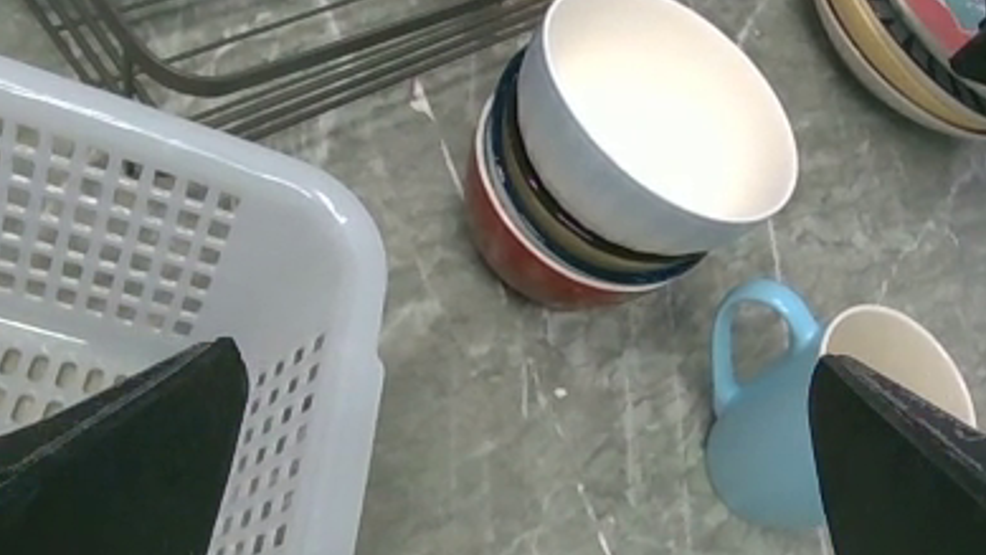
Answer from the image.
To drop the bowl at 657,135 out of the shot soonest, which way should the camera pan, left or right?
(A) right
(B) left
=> (B) left
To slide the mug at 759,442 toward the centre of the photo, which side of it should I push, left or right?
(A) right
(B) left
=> (A) right
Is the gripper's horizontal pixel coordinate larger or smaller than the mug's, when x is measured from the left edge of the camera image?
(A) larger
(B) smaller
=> (B) smaller
